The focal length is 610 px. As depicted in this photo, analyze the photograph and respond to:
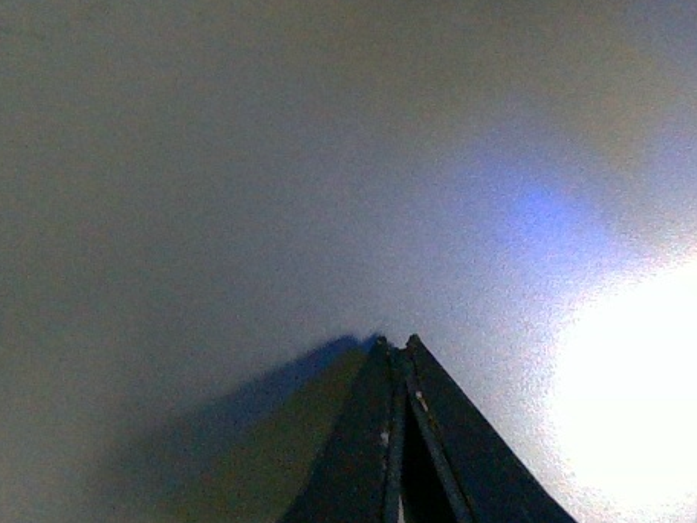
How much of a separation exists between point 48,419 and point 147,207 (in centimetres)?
3.6

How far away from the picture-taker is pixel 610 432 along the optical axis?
0.111 meters

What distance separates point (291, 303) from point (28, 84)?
0.054m

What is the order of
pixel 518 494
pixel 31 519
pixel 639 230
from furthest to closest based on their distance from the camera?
pixel 639 230 → pixel 31 519 → pixel 518 494

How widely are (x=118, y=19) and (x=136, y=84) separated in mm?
11

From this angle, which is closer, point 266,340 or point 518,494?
point 518,494

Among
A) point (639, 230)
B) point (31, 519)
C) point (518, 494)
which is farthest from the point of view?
point (639, 230)

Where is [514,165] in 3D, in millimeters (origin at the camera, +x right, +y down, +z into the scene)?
(30, -17, 110)

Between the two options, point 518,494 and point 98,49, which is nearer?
point 518,494

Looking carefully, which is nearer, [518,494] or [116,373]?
[518,494]

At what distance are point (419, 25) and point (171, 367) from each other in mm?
73

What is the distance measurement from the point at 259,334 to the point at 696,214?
0.085m

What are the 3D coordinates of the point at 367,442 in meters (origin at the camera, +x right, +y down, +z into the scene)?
(0.002, 0.022, 0.074)

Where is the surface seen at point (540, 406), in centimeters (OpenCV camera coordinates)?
(3.4, 2.5, 10.9)

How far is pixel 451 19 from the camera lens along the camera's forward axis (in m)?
0.109

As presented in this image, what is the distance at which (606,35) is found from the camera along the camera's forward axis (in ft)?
0.378

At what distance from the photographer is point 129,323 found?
9.6 centimetres

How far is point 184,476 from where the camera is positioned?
0.096 metres

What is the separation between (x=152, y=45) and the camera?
97 mm

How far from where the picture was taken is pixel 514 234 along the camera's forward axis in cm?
11.0

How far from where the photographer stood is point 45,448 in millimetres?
93

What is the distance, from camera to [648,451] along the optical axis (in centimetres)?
11.2

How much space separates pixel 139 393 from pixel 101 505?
0.018 metres
